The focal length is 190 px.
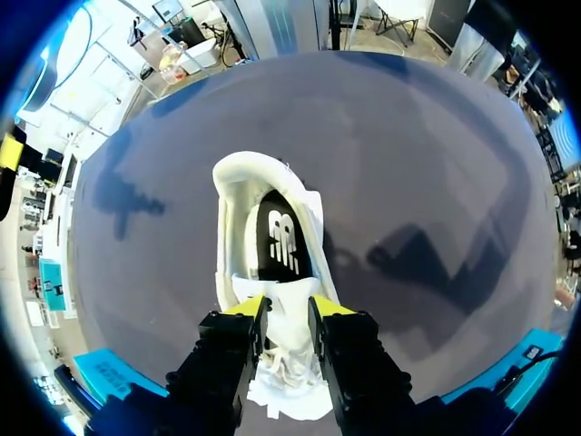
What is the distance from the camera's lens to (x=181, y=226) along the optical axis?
24.4 cm

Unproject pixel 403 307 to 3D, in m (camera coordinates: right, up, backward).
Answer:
(0.134, -0.100, -0.180)

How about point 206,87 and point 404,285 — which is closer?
point 404,285

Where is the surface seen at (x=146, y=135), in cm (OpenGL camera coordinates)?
(-30.8, 18.7, -29.8)

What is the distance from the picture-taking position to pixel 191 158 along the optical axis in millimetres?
259

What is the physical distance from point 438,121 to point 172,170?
43.8cm

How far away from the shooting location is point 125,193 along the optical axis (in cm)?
28.4

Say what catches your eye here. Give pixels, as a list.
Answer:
- insole (277, 240)
- shoe tongue (288, 302)

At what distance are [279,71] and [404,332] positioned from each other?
437mm

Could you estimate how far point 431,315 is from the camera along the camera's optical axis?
0.559 feet

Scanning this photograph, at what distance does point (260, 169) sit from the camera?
0.116 metres

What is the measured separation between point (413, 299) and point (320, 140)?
0.748 ft

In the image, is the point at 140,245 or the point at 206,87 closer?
the point at 140,245

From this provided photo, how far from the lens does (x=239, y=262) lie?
14.8 centimetres

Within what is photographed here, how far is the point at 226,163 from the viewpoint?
0.113 m

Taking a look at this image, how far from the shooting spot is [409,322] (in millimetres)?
175

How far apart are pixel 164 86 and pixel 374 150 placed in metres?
2.529

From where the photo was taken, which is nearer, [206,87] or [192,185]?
[192,185]
